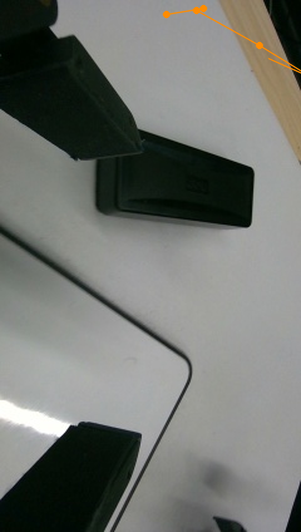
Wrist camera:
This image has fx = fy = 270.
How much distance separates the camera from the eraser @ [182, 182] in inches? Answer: roughly 6.9 inches
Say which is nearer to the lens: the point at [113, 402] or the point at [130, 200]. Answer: the point at [130, 200]
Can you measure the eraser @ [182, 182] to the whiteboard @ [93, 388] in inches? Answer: roughly 5.8 inches
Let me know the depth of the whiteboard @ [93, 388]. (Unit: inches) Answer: roughly 7.1 inches
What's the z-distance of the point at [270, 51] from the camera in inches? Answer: roughly 11.2 inches
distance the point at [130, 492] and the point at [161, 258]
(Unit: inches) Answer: roughly 7.1 inches
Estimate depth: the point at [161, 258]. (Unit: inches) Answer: roughly 8.2 inches
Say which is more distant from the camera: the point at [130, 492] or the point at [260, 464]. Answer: the point at [260, 464]
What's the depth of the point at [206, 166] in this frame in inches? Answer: roughly 7.4 inches
